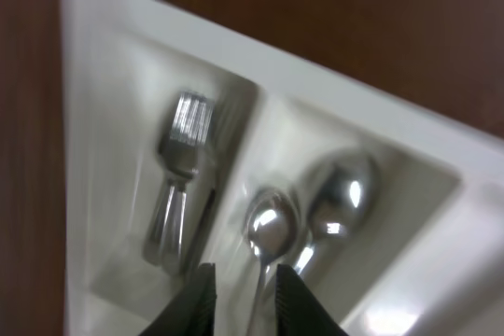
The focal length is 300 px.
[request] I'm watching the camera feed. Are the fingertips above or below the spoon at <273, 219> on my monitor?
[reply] Below
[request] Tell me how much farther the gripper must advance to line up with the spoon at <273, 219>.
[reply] About 12.2 cm
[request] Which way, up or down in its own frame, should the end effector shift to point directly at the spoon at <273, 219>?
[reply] Down
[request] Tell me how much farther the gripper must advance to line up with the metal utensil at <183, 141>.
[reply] About 13.8 cm
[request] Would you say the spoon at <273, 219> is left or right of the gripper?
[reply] Right
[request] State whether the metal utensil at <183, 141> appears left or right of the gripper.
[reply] Left
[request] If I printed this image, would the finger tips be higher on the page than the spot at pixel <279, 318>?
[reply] Yes
